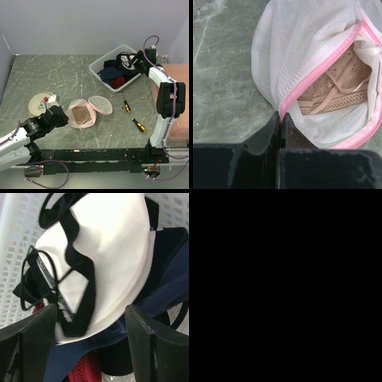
- distance from camera to the spot at x=213, y=61?
1) 0.21 metres 2) 0.10 metres
- 1)
- how far is the spot at x=267, y=125 from the bag @ x=300, y=43 in real life
1) 0.12 metres 2) 0.07 metres 3) 0.04 metres 4) 0.21 metres
- 2)
- Along the viewing direction, how far away is the bag @ x=300, y=43?
1) 0.13 metres 2) 0.08 metres
- 1)
- What's the z-distance of the spot at x=236, y=79 from the camera?
1) 0.67 metres 2) 1.16 metres 3) 0.22 metres 4) 0.39 metres
- 3)
